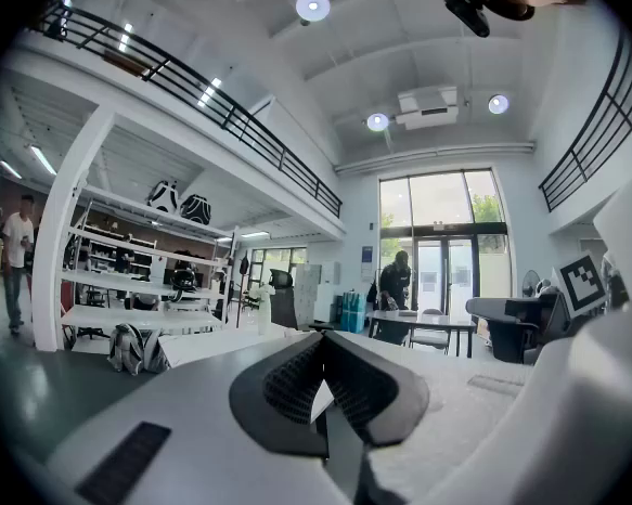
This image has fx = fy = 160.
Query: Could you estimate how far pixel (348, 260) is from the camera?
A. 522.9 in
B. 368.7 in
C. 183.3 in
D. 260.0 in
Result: C
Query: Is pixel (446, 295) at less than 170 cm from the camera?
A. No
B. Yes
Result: A
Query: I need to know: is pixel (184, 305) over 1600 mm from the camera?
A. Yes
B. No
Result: A
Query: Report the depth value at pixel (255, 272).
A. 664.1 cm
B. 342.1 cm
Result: A
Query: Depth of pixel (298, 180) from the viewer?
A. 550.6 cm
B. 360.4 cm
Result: B
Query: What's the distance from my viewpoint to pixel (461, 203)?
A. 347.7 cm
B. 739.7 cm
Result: A
